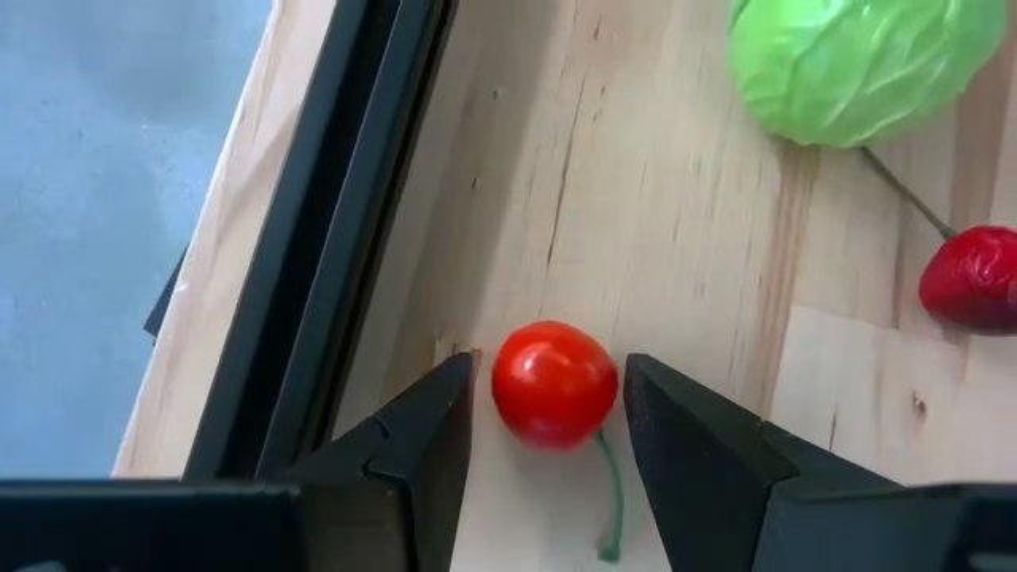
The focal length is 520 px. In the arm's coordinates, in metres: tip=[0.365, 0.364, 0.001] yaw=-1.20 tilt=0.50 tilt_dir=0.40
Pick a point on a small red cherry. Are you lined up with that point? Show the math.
Small red cherry: at (553, 383)
Where the gripper would land: (560, 380)
Error right in the picture ≈ -0.002 m
Error up in the picture ≈ 0.000 m
Picture right, in the arm's axes = (cos(yaw), sin(yaw)) = (cos(-1.20), sin(-1.20)) = (0.362, -0.932)
Picture up, in the arm's axes = (-sin(yaw), cos(yaw)) = (0.932, 0.362)
Move = error right × picture right + error up × picture up = -0.002 × (0.362, -0.932) + 0.000 × (0.932, 0.362) = (-0.001, 0.002) m
Target = tip + move = (0.365, 0.364) + (-0.001, 0.002) = (0.364, 0.366) m
Length of the move = √((-0.001)² + 0.002²) = 0.002 m
Lined up (within 0.02 m)? 0.002 < 0.02, so yes
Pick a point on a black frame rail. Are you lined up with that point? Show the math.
Black frame rail: at (318, 239)
Where the gripper would land: (560, 380)
Error right in the picture ≈ -0.048 m
Error up in the picture ≈ 0.027 m
Picture right, in the arm's axes = (cos(yaw), sin(yaw)) = (cos(-1.20), sin(-1.20)) = (0.362, -0.932)
Picture up, in the arm's axes = (-sin(yaw), cos(yaw)) = (0.932, 0.362)
Move = error right × picture right + error up × picture up = -0.048 × (0.362, -0.932) + 0.027 × (0.932, 0.362) = (0.008, 0.055) m
Target = tip + move = (0.365, 0.364) + (0.008, 0.055) = (0.373, 0.419) m
Length of the move = √(0.008² + 0.055²) = 0.056 m
Lined up (within 0.02 m)? 0.056 ≥ 0.02, so no
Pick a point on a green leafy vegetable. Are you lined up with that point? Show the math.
Green leafy vegetable: at (860, 64)
Where the gripper would land: (560, 380)
Error right in the picture ≈ 0.053 m
Error up in the picture ≈ 0.056 m
Picture right, in the arm's axes = (cos(yaw), sin(yaw)) = (cos(-1.20), sin(-1.20)) = (0.362, -0.932)
Picture up, in the arm's axes = (-sin(yaw), cos(yaw)) = (0.932, 0.362)
Move = error right × picture right + error up × picture up = 0.053 × (0.362, -0.932) + 0.056 × (0.932, 0.362) = (0.071, -0.029) m
Target = tip + move = (0.365, 0.364) + (0.071, -0.029) = (0.436, 0.335) m
Length of the move = √(0.071² + (-0.029)²) = 0.077 m
Lined up (within 0.02 m)? 0.077 ≥ 0.02, so no
